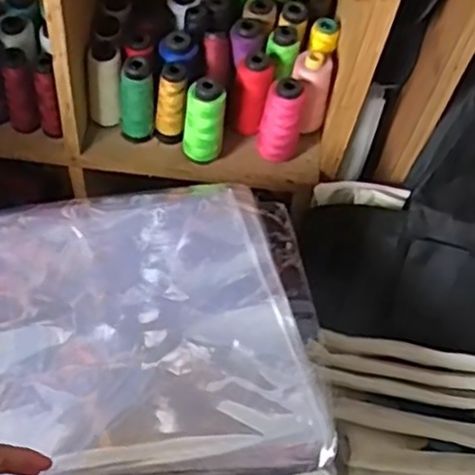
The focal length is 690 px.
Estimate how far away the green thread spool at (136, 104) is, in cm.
89.3
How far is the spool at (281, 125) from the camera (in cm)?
88.5
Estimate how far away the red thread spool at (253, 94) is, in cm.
89.5
